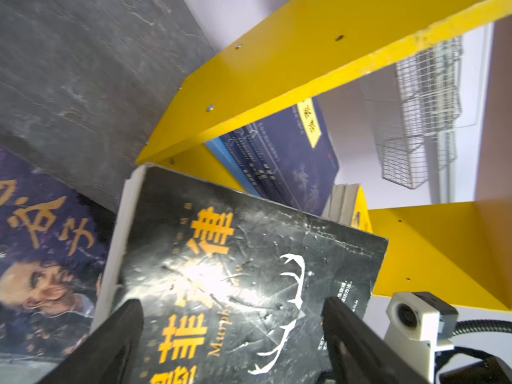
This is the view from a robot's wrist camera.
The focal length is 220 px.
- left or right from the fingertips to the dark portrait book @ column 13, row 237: left
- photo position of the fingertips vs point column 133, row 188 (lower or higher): lower
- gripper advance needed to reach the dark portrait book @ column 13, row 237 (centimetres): 8.9
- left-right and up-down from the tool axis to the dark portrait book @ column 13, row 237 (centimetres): left by 18.2 and down by 3.0
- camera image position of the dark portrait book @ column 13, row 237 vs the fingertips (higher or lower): higher
